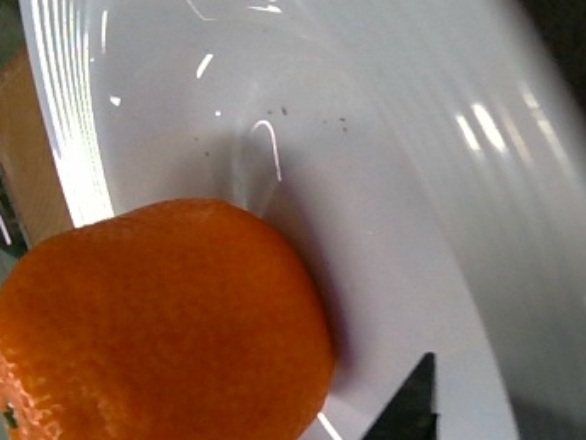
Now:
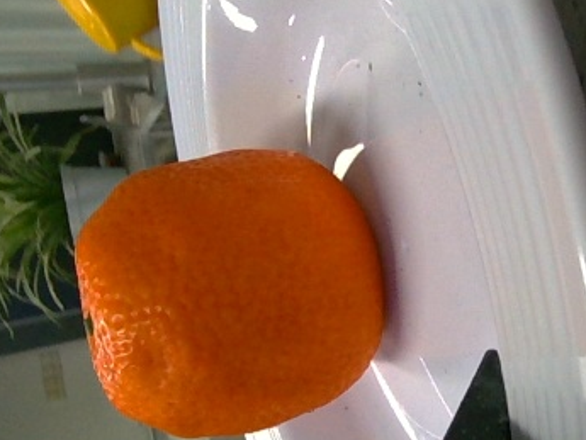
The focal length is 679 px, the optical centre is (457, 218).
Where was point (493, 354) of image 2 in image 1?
on the gripper
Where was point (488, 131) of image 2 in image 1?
moved
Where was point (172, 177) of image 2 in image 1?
moved
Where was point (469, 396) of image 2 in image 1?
on the gripper
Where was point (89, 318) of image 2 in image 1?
moved
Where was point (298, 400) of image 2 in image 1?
moved
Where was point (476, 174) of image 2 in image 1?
moved
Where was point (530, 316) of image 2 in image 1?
moved
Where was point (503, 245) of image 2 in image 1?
moved
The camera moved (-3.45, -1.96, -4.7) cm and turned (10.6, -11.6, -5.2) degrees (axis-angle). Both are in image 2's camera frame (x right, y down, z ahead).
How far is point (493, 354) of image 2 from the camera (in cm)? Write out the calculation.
Same point in image 1: it moves with the camera, so can't triangulate
Depth by eye ≈ 10.1 cm
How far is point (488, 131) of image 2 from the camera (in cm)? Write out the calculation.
Same point in image 1: it moved, so can't triangulate
Depth by eye ≈ 6.6 cm
